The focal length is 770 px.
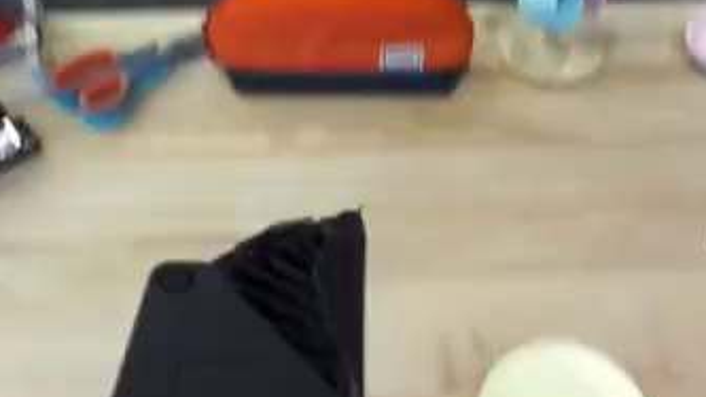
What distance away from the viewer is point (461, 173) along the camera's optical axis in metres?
0.651

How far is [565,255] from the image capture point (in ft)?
1.972

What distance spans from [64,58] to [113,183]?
0.167 meters

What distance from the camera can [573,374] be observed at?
21.28 inches

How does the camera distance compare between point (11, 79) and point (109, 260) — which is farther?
point (11, 79)

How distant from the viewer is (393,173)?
65.4 centimetres

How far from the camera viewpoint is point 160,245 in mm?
618

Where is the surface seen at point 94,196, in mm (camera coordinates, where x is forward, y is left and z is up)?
(648, 216, 2)

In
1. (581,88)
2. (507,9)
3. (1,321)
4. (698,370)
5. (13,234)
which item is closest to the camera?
(698,370)

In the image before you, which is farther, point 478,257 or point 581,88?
point 581,88

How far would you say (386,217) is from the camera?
0.626 metres

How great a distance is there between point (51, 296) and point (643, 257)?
0.455 metres

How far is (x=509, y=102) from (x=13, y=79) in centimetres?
45.5

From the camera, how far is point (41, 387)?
0.553m

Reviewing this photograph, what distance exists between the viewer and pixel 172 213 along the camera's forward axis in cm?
63.6

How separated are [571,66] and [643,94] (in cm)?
6.9

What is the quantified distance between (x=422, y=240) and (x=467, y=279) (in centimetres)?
4.8

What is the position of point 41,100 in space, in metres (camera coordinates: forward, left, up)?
(0.713, 0.287, 0.090)

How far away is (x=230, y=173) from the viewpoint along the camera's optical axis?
659mm

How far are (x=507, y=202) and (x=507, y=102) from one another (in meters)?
0.111

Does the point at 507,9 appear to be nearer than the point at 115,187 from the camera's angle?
No

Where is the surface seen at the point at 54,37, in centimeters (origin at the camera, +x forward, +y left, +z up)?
(75.8, 29.3, 15.8)

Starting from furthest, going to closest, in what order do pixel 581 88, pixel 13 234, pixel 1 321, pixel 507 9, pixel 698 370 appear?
pixel 507 9 → pixel 581 88 → pixel 13 234 → pixel 1 321 → pixel 698 370
